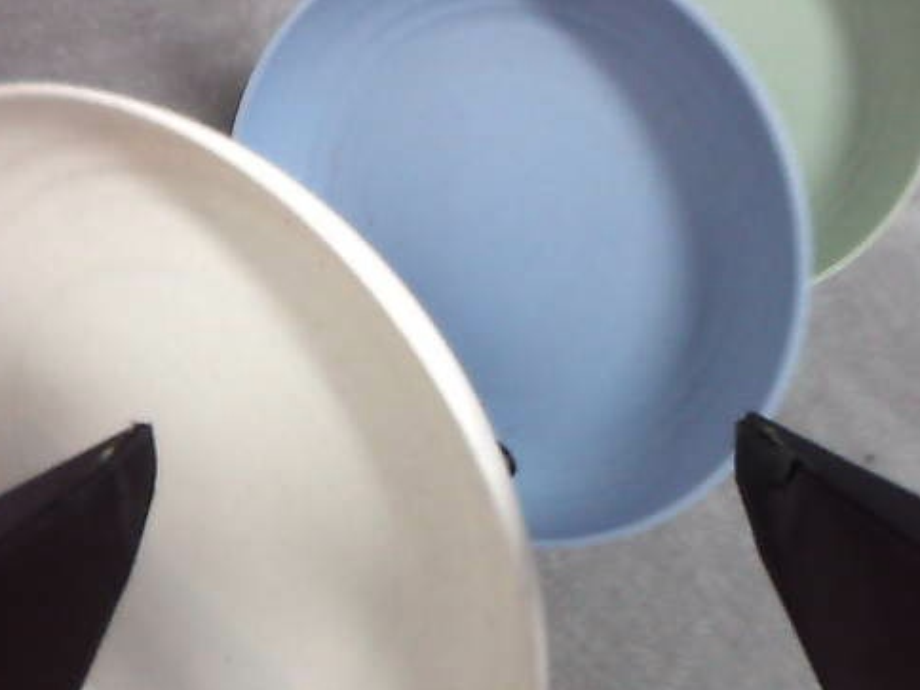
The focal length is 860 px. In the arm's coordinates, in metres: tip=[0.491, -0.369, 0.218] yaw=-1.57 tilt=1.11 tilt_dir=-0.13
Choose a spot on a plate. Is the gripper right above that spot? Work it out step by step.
Plate: pixel (506, 101)
Spot straight below the gripper: (346, 652)
Offset right in the picture ≈ 0.033 m
Offset up in the picture ≈ 0.164 m
Picture right, in the arm's axes = (cos(yaw), sin(yaw)) = (cos(-1.57), sin(-1.57)) = (0.001, -1.000)
Picture up, in the arm's axes = (-sin(yaw), cos(yaw)) = (1.000, 0.001)
Move = offset right * picture right + offset up * picture up = 0.033 * (0.001, -1.000) + 0.164 * (1.000, 0.001) = (0.164, -0.033) m
New position = tip + move = (0.491, -0.369) + (0.164, -0.033) = (0.655, -0.402) m
Distance to move = sqrt(0.164^2 + (-0.033)^2) = 0.167 m
Lined up (within 0.02 m)? 0.167 >= 0.02, so no
